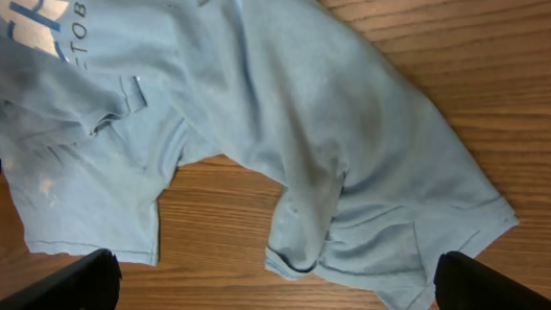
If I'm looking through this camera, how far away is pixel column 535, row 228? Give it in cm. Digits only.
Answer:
26
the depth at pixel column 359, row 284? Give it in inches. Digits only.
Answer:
12
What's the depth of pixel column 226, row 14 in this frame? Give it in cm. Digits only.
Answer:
24
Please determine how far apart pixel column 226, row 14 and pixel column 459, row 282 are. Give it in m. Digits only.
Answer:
0.22
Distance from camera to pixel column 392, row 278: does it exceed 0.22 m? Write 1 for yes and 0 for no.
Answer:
1
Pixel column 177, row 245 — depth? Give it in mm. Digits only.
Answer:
366
